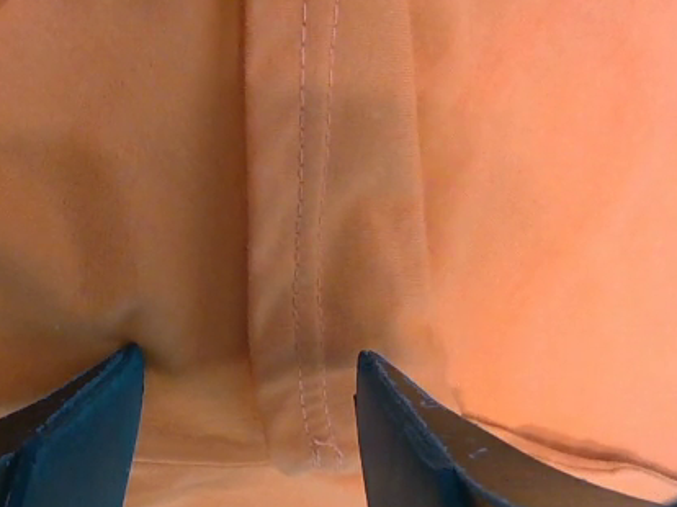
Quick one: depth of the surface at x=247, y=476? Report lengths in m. approximately 0.182 m
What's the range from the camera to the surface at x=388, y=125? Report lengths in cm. approximately 14.1 cm
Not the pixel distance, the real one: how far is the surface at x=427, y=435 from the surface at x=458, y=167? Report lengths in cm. approximately 8.7 cm
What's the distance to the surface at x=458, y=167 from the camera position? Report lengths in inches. approximately 6.5 in
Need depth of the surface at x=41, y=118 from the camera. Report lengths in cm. approximately 11.3 cm
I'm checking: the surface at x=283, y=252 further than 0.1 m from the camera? yes
